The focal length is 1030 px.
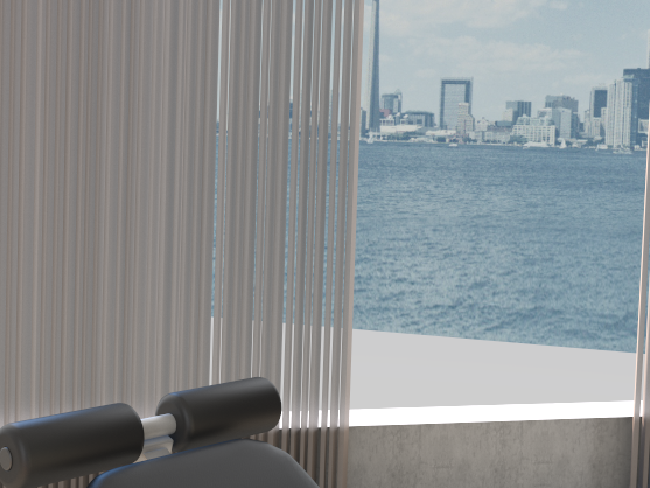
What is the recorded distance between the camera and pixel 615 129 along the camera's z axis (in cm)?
3079

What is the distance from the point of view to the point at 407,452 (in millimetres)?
3156

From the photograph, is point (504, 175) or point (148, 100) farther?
point (504, 175)

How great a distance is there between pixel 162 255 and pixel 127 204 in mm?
167

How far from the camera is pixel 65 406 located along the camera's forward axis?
2.78 meters

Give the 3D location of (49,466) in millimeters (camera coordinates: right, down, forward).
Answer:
(-333, 269, 1249)

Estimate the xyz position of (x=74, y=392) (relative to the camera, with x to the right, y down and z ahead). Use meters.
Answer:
(-0.68, 0.40, 2.78)

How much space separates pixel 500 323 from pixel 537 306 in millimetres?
1247

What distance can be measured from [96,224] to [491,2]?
29995 millimetres

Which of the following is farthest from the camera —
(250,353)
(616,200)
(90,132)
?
(616,200)

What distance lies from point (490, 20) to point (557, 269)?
25.5 feet

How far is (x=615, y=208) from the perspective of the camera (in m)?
31.0

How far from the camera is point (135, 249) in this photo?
279 centimetres

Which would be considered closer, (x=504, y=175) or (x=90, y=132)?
(x=90, y=132)

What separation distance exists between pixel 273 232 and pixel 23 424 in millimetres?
1708

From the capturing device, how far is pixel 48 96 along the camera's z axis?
2.67 meters

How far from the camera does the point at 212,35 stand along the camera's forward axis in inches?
110

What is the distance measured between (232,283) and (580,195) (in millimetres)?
29409

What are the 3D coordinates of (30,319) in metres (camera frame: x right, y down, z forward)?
(-0.79, 0.20, 2.76)

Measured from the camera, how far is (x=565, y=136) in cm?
3115

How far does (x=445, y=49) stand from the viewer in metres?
31.8

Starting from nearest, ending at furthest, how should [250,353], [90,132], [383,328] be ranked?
[90,132] → [250,353] → [383,328]

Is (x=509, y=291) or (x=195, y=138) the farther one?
(x=509, y=291)
